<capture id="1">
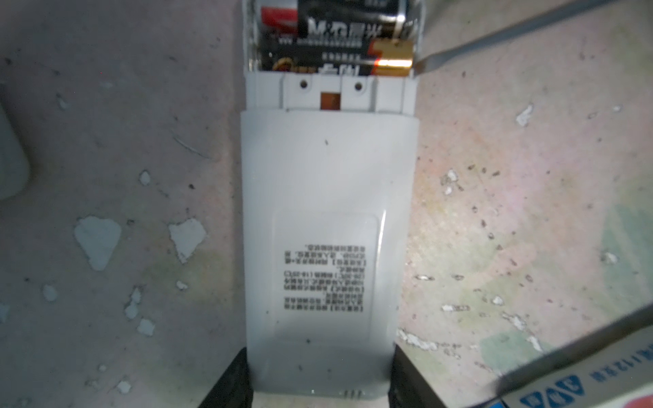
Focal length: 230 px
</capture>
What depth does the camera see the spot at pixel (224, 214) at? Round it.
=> 9 cm
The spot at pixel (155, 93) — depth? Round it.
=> 8 cm
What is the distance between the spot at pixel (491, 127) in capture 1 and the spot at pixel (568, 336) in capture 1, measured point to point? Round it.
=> 9 cm
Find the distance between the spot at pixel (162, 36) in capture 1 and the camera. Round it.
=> 8 cm
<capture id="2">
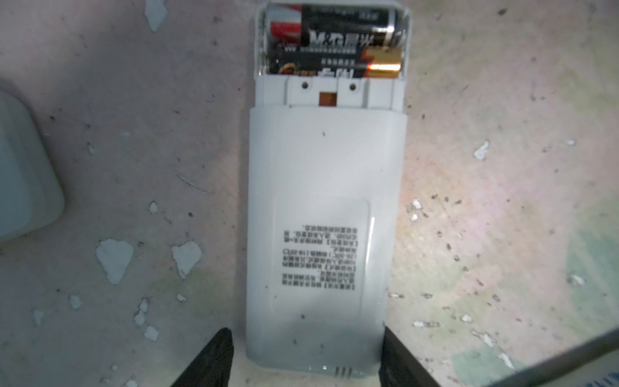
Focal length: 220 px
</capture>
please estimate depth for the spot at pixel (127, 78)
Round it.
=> 9 cm
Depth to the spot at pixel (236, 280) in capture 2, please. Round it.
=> 10 cm
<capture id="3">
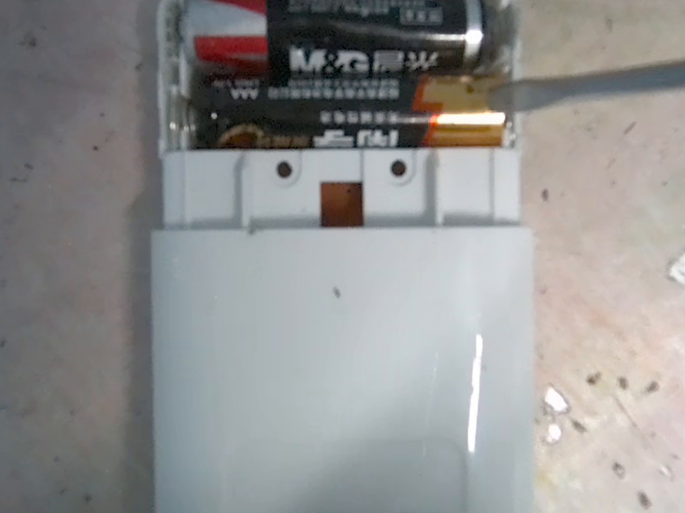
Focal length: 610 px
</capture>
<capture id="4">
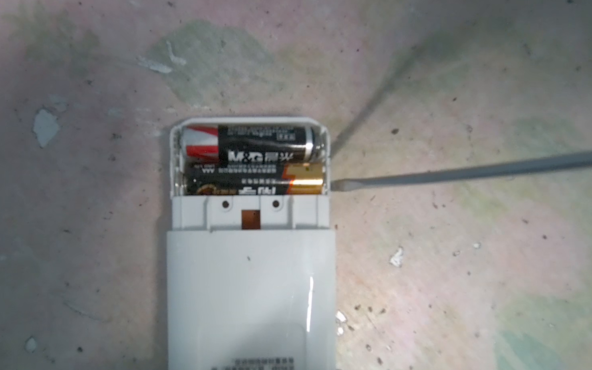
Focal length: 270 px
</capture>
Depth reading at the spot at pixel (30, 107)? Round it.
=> 9 cm
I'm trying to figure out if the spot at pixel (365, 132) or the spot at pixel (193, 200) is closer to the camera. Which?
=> the spot at pixel (193, 200)
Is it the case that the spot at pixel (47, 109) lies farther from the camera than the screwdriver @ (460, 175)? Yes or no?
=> no
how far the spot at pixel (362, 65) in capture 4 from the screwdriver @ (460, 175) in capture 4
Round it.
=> 5 cm
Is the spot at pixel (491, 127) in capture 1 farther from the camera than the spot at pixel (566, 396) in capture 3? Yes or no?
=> no
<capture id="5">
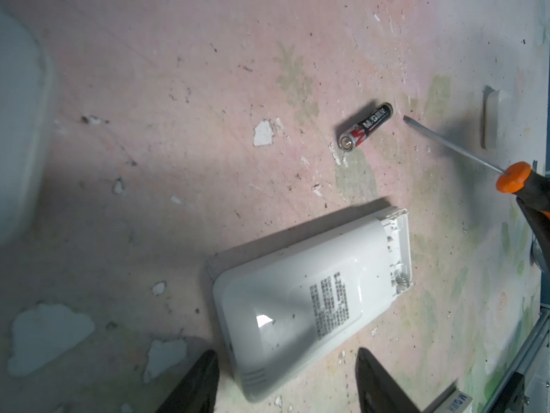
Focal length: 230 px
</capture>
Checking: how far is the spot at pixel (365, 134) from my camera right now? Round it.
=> 13 cm
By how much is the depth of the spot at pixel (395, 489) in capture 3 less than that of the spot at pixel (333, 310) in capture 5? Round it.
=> 2 cm
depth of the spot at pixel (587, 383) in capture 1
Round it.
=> 9 cm
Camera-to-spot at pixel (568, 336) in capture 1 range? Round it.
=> 9 cm
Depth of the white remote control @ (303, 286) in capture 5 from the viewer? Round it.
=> 10 cm
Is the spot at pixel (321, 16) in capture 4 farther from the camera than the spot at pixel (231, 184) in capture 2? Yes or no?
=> yes
